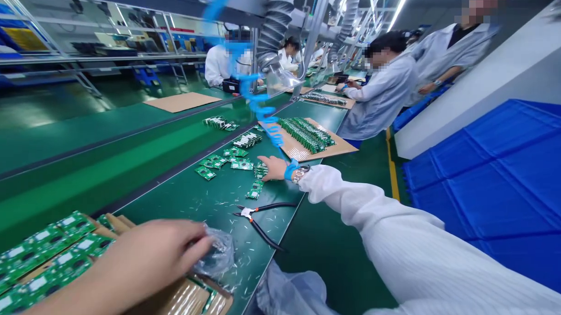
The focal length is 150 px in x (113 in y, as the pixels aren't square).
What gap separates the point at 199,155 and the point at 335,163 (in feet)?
4.80

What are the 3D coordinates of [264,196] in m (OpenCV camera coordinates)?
(-0.044, 0.140, 0.392)

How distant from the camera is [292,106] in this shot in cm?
145.2

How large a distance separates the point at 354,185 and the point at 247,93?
45.93 inches

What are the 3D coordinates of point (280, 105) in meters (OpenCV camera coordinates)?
(-0.006, -0.628, 1.331)

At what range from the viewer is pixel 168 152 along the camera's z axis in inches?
17.89

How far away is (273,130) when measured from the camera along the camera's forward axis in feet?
2.18

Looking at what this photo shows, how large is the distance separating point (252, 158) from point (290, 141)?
205 millimetres

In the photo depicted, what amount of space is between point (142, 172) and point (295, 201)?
46.3 cm

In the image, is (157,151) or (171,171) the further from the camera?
(157,151)

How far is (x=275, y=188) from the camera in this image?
0.43 meters

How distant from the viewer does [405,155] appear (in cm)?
205.7

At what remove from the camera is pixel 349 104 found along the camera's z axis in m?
1.15

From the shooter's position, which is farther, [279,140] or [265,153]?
[279,140]

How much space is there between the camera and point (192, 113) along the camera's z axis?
2.359 ft

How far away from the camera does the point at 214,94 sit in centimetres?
109.7

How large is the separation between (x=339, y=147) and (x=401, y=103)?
4.920 ft

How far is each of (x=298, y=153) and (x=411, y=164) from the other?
6.894ft

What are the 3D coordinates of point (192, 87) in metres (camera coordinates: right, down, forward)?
(-2.717, -2.867, 4.130)

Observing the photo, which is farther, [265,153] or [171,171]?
[265,153]

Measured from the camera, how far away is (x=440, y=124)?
189.8cm
